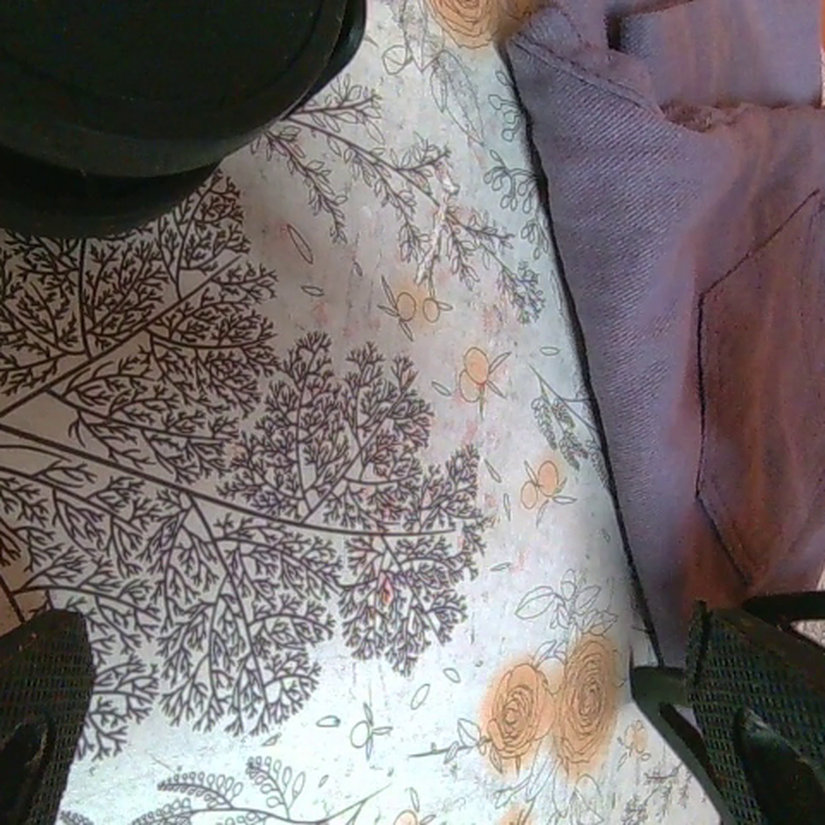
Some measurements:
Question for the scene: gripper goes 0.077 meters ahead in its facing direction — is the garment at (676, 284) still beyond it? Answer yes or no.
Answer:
Yes
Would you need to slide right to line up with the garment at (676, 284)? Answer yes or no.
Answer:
Yes
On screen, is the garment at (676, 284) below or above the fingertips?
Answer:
Above
